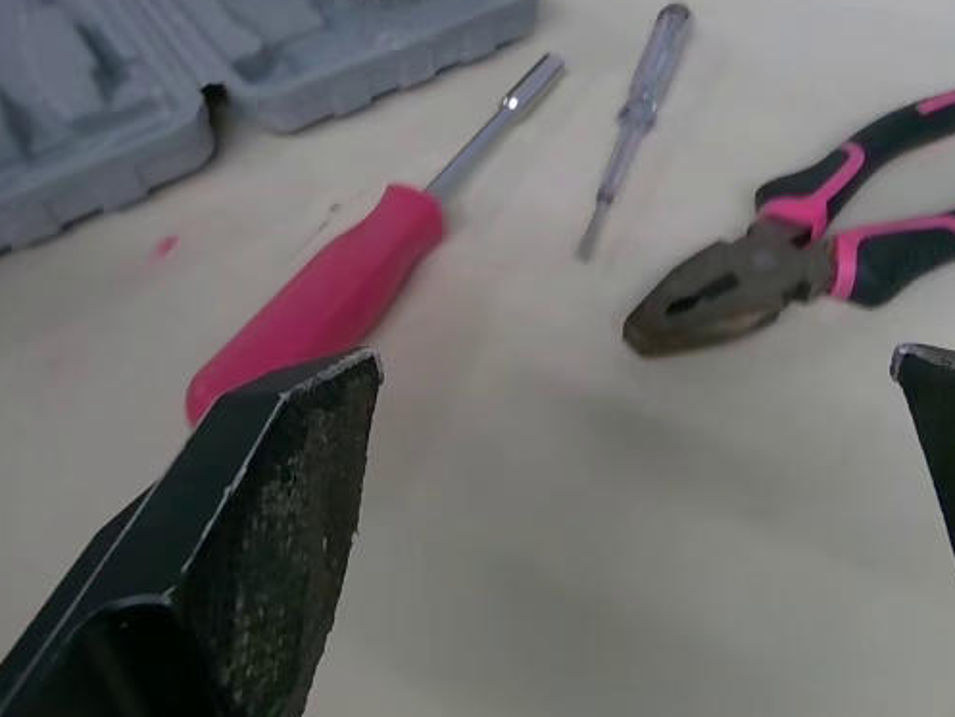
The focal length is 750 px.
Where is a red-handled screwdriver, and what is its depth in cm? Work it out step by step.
Pixel: (337, 298)
Opposite edges: (358, 223), (410, 274)
Size in the image = √((410 - 358)² + (274 - 223)²) = 73 px
Actual size ≈ 2.0 cm
Depth = focal length · actual size / size in the image = 750 · 2.0 / 73 = 20.5 cm
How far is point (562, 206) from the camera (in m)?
0.227
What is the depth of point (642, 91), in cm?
25.9
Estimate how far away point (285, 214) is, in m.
0.226
